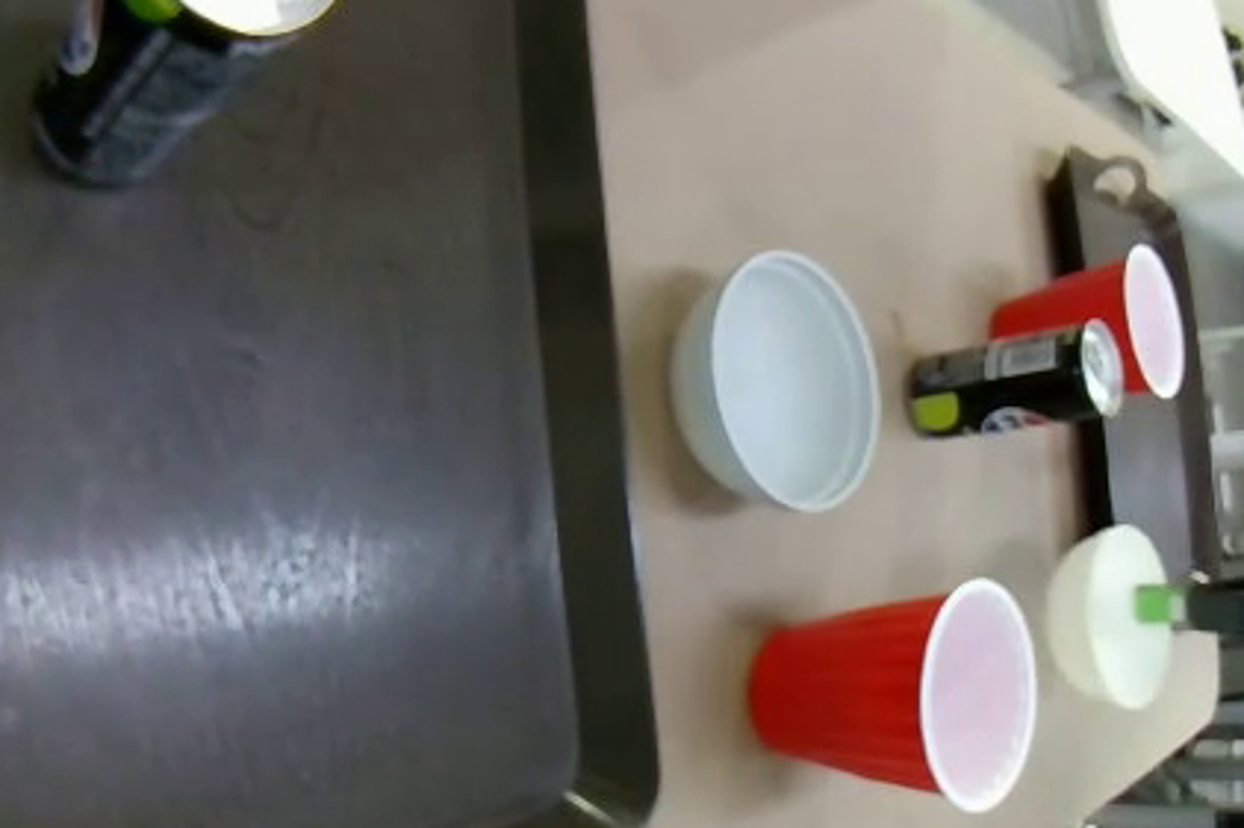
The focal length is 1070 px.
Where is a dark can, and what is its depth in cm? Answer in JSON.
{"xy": [1059, 375], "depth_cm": 52.0}
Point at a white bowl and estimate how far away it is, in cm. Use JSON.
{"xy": [770, 372], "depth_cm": 49.3}
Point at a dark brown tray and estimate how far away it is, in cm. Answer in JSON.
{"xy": [228, 567], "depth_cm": 31.5}
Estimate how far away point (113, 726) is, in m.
0.283
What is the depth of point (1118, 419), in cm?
81.8
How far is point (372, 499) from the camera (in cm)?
35.7
